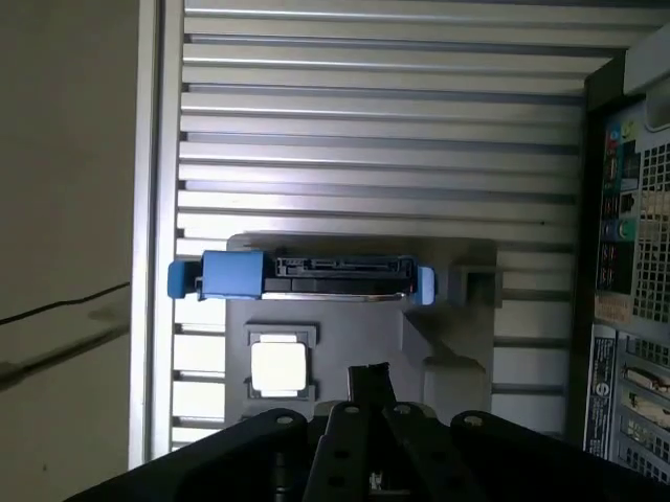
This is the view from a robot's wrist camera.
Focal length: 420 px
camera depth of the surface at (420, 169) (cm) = 33.5
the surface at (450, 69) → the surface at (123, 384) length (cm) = 118.5
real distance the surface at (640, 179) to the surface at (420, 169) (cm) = 14.9
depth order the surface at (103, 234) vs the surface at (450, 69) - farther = surface at (103, 234)
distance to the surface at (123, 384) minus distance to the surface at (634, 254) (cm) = 87.8
